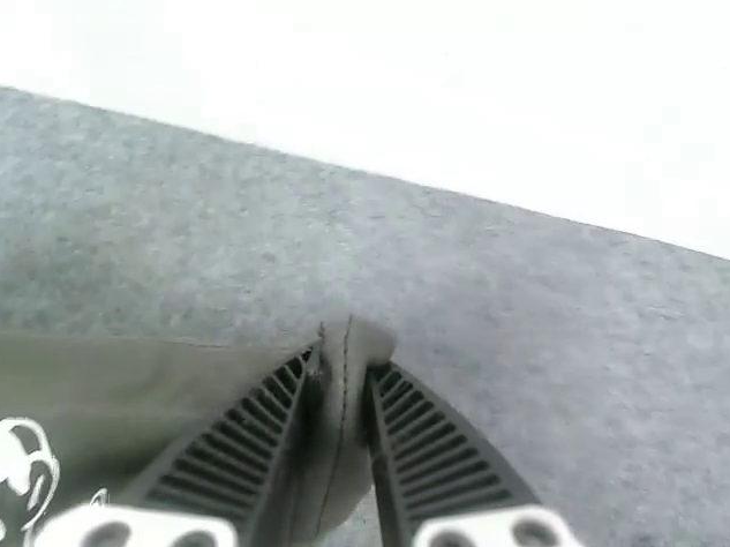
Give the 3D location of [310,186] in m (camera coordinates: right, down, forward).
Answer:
(-0.043, -0.069, 0.410)

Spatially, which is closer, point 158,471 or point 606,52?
point 158,471

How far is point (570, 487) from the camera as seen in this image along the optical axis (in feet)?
1.133

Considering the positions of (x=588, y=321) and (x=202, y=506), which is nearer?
(x=202, y=506)

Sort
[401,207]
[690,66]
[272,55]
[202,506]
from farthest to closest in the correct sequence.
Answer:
[401,207] > [272,55] > [690,66] > [202,506]

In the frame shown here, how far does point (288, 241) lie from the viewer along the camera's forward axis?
384mm

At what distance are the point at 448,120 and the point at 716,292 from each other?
0.285m

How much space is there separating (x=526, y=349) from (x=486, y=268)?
70mm

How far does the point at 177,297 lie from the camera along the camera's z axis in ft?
1.143

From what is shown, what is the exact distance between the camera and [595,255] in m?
0.438

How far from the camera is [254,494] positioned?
0.282ft

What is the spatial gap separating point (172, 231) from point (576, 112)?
0.294m

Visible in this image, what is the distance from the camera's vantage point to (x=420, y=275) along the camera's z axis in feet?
1.293

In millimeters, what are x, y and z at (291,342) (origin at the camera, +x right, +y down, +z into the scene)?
(-50, 46, 350)

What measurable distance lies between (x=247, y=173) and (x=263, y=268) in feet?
0.270

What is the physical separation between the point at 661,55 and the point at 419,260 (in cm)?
20.5

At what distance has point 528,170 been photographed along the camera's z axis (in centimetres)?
41.4

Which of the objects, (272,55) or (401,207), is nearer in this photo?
(272,55)

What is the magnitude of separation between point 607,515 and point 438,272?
19.9 centimetres

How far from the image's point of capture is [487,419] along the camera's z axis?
354 millimetres

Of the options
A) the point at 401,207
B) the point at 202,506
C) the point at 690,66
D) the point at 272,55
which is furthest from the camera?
the point at 401,207

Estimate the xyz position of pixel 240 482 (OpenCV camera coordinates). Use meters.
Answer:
(-0.020, 0.034, 0.087)

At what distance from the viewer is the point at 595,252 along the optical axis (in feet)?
1.444
